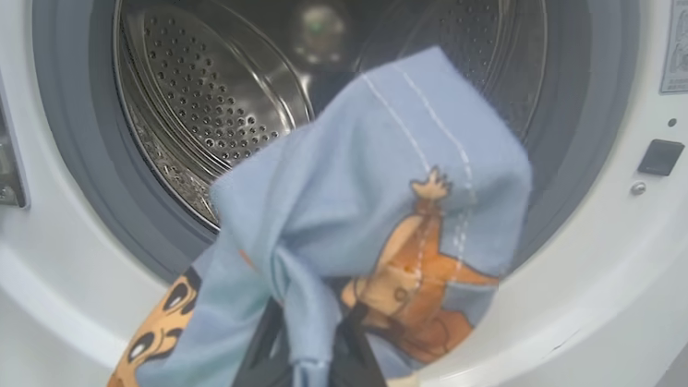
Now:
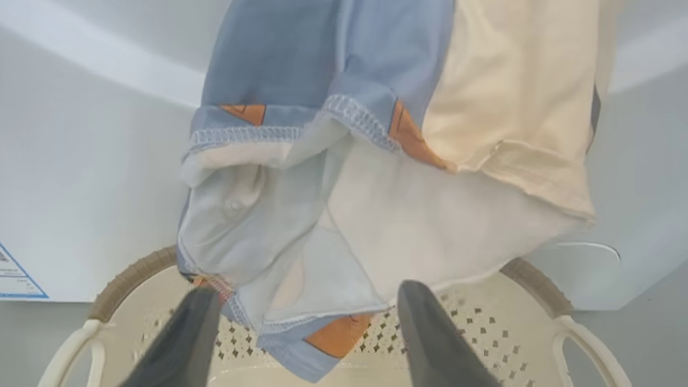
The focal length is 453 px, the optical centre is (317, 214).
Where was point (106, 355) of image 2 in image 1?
out of view
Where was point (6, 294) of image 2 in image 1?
out of view
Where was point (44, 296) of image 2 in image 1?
out of view
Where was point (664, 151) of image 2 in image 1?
out of view
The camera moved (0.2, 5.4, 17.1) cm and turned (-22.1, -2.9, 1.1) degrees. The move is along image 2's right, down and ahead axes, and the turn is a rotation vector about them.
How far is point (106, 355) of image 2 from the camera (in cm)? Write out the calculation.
Same point in image 1: out of view, so can't triangulate
Depth by eye ≈ 25.7 cm
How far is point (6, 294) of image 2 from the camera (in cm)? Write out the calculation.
Same point in image 1: out of view, so can't triangulate
Depth by eye ≈ 36.2 cm
